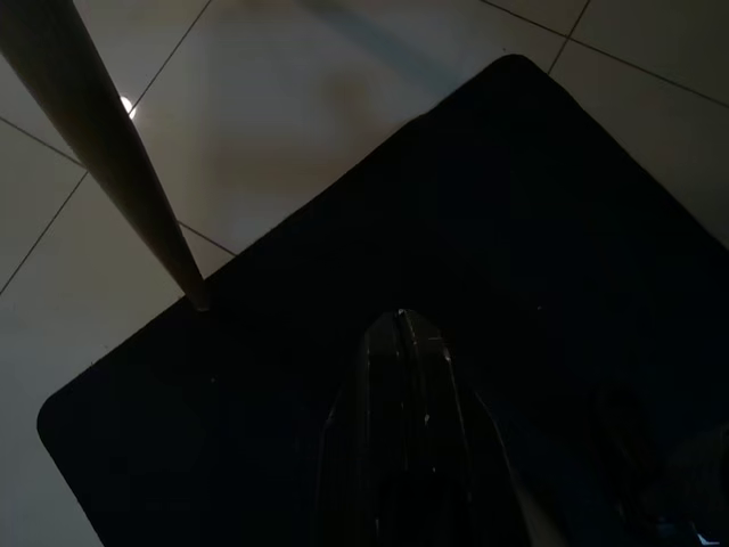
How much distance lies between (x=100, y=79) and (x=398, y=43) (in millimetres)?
662

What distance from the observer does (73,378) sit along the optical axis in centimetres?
72.3

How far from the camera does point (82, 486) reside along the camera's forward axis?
0.679m

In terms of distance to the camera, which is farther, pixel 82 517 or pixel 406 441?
pixel 82 517

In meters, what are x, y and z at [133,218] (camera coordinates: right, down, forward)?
(-0.213, -0.049, 0.418)

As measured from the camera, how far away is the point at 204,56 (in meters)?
0.863

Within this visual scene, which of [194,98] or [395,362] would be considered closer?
[395,362]

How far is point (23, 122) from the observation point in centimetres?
84.6

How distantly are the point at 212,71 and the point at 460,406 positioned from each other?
92.6 cm

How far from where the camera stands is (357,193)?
0.776 meters

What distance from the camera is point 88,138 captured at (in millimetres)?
321

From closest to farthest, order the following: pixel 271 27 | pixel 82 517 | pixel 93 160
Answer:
pixel 93 160 → pixel 82 517 → pixel 271 27

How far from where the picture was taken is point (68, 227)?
786 millimetres

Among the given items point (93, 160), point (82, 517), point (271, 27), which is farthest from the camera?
point (271, 27)

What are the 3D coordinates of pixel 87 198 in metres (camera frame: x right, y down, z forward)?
(-0.487, -0.128, 0.797)

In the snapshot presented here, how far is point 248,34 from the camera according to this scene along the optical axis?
2.832 ft

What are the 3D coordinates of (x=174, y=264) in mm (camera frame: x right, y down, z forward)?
(-223, -9, 530)

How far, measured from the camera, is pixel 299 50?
85.6 cm

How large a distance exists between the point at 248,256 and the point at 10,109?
54.9 cm

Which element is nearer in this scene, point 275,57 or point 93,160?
point 93,160

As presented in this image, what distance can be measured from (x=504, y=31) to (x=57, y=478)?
3.367ft

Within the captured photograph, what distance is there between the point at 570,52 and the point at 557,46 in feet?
0.082

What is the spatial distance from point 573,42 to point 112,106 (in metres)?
0.782
